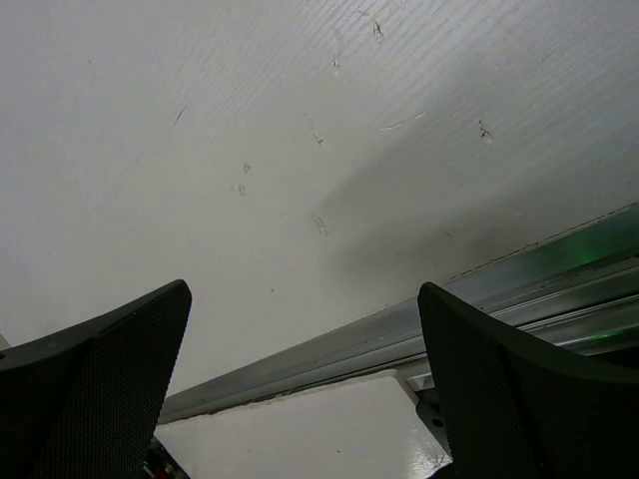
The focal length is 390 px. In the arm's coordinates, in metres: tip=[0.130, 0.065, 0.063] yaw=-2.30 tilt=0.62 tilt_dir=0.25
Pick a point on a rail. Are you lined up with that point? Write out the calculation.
Rail: pixel (569, 263)
Going straight down, the gripper lands at: (365, 228)
Offset right in the picture ≈ 0.085 m
Offset up in the picture ≈ 0.008 m (as if seen from straight overhead; perspective puts the point's pixel below the landing spot)
Picture right, in the arm's axes = (cos(yaw), sin(yaw)) = (cos(-2.30), sin(-2.30)) = (-0.666, -0.746)
Picture up, in the arm's axes = (-sin(yaw), cos(yaw)) = (0.746, -0.666)
Move = offset right * picture right + offset up * picture up = 0.085 * (-0.666, -0.746) + 0.008 * (0.746, -0.666) = (-0.051, -0.069) m
Target = tip + move = (0.130, 0.065) + (-0.051, -0.069) = (0.079, -0.004) m
Distance to move = sqrt((-0.051)^2 + (-0.069)^2) = 0.086 m
Lined up (within 0.02 m)? 0.086 >= 0.02, so no
